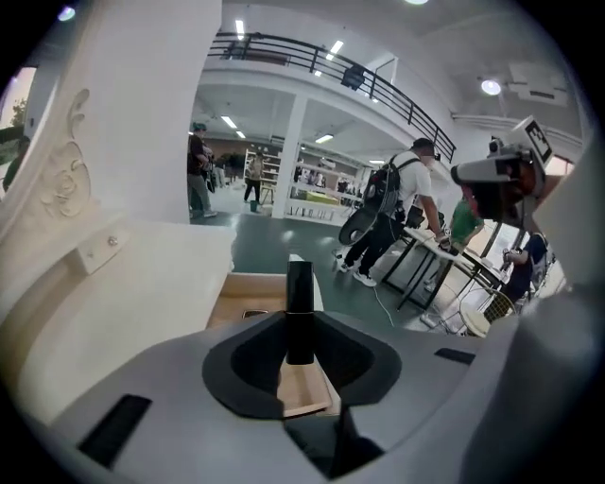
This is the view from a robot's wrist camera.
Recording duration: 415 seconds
Q: Give the 3D distance separating the spot at pixel column 318, row 249 and the spot at pixel column 312, row 301. No need to be exact.
A: 2.09 m
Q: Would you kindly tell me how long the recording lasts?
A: The recording lasts 415 seconds.
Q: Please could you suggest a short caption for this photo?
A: Gripper over an open drawer in a busy hall
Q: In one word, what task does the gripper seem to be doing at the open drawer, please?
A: Organizing
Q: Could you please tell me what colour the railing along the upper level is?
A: The railing along the upper level is black.
